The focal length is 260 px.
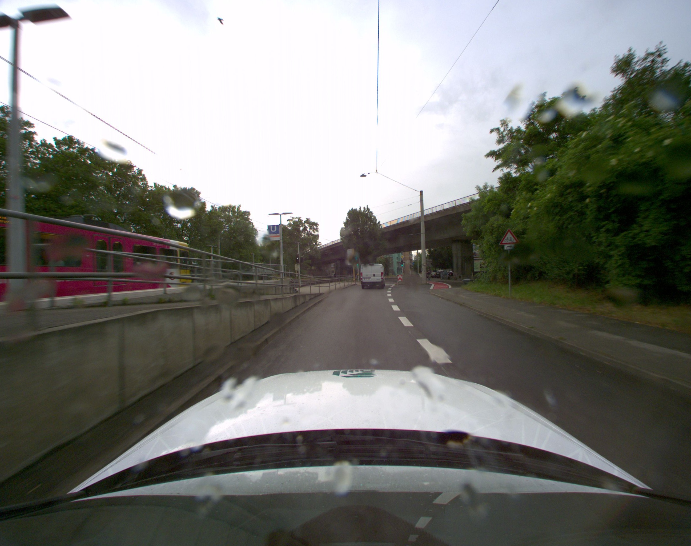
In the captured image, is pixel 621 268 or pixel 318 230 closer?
pixel 621 268

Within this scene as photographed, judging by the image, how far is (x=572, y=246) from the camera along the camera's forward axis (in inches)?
342

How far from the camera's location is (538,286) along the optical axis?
39.5 feet

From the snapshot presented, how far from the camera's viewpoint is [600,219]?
7.23m

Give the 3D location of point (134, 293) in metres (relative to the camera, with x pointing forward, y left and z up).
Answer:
(6.38, 5.33, -0.53)

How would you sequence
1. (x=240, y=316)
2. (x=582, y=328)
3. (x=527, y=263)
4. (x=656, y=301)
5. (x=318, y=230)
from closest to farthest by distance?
1. (x=240, y=316)
2. (x=582, y=328)
3. (x=656, y=301)
4. (x=527, y=263)
5. (x=318, y=230)

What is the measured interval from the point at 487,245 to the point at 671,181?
984 centimetres

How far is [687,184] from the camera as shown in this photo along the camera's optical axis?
5373 millimetres

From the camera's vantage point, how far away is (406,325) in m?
7.49

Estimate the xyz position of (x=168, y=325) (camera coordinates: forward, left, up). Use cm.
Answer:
(332, 233, -69)

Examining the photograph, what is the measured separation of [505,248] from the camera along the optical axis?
40.1 ft

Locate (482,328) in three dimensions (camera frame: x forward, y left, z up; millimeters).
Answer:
(6841, -3499, -1485)

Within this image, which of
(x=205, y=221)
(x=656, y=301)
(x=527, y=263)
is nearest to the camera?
(x=656, y=301)

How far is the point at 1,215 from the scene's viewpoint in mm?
1823

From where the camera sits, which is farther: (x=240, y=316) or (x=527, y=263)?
(x=527, y=263)

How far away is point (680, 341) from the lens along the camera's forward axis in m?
4.55

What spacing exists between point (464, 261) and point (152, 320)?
4424cm

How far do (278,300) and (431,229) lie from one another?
38712mm

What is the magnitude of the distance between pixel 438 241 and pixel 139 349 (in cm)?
4662

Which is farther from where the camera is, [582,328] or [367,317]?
[367,317]

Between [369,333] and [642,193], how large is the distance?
7.19m

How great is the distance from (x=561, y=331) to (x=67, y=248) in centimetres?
925

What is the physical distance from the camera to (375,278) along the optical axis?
2237cm
